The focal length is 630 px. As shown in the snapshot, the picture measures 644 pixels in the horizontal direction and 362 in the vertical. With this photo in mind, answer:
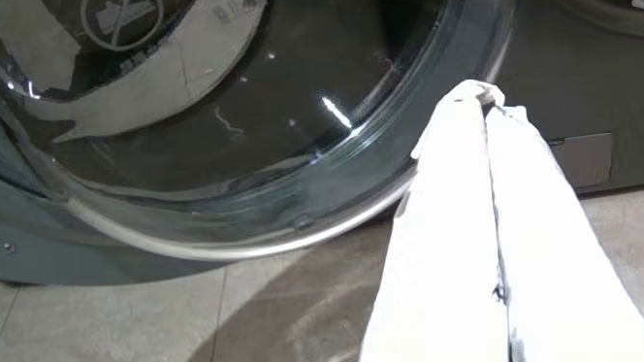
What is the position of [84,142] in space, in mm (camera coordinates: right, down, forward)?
(-155, -27, 450)

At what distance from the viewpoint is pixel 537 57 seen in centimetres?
69.6

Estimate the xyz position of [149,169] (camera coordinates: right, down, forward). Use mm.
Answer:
(-121, -9, 480)

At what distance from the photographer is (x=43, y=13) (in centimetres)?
40.8

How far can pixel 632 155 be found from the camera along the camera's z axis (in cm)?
81.1

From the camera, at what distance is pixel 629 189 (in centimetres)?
87.8

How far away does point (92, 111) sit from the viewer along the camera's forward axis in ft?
1.470

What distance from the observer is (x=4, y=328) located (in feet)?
3.347

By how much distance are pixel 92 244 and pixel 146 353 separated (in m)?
0.471

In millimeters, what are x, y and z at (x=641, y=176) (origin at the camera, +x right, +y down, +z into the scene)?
(452, -6, 844)

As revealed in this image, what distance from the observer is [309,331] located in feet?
2.886

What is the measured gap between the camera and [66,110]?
0.437m

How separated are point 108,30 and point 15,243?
6.32 inches

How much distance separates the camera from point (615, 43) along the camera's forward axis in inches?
26.58

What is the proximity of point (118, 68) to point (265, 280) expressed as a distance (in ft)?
1.800
